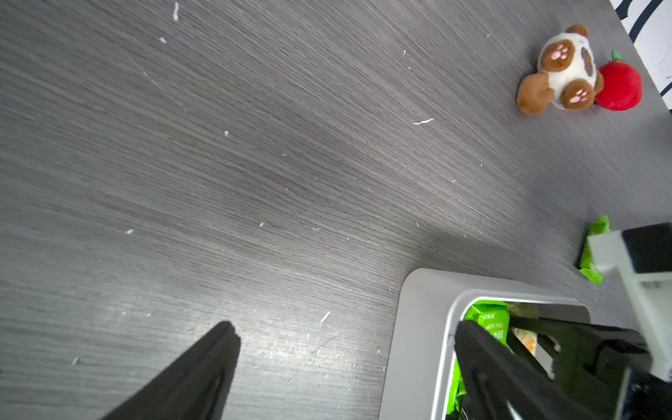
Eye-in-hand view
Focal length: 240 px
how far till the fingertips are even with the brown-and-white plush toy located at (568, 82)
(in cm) 21.6
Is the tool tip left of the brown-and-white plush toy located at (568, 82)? Yes
